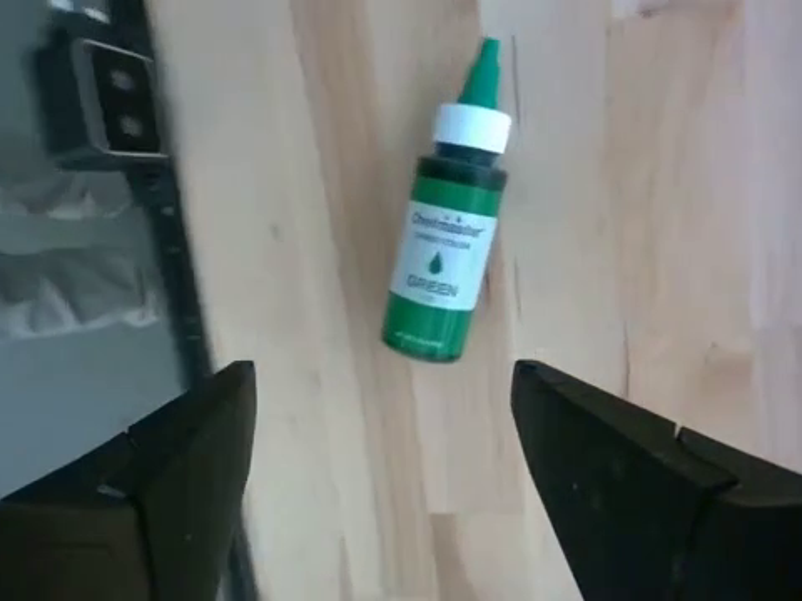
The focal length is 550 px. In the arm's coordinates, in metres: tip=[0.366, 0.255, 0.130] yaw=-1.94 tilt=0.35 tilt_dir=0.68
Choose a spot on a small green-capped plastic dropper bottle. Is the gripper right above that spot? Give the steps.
Small green-capped plastic dropper bottle: pixel (450, 239)
Going straight down, the gripper lands at: (454, 300)
Error right in the picture ≈ -0.001 m
Error up in the picture ≈ 0.023 m
Picture right, in the arm's axes = (cos(yaw), sin(yaw)) = (cos(-1.94), sin(-1.94)) = (-0.361, -0.933)
Picture up, in the arm's axes = (-sin(yaw), cos(yaw)) = (0.933, -0.361)
Move = error right × picture right + error up × picture up = -0.001 × (-0.361, -0.933) + 0.023 × (0.933, -0.361) = (0.022, -0.007) m
Goal = tip + move = (0.366, 0.255) + (0.022, -0.007) = (0.388, 0.248) m
Length of the move = √(0.022² + (-0.007)²) = 0.023 m
Lined up (within 0.02 m)? 0.023 ≥ 0.02, so no
